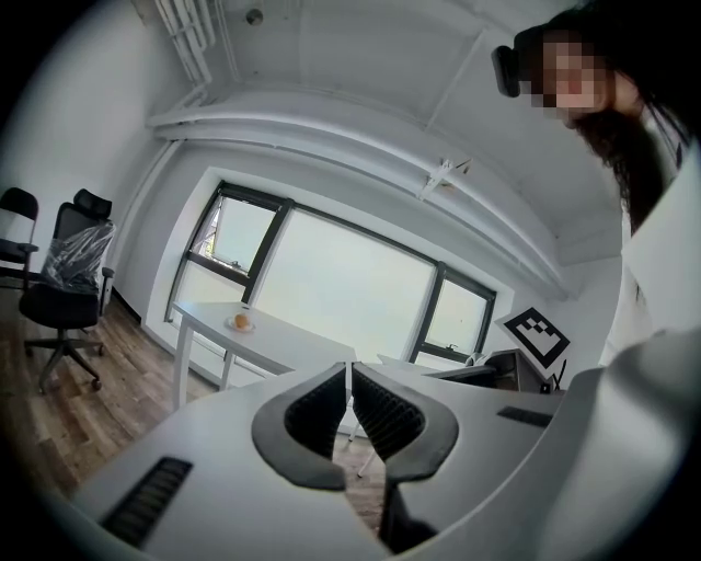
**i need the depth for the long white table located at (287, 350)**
The depth is 0.68 m.

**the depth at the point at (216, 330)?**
Roughly 0.53 m.

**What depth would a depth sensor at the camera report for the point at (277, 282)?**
Around 1.50 m.

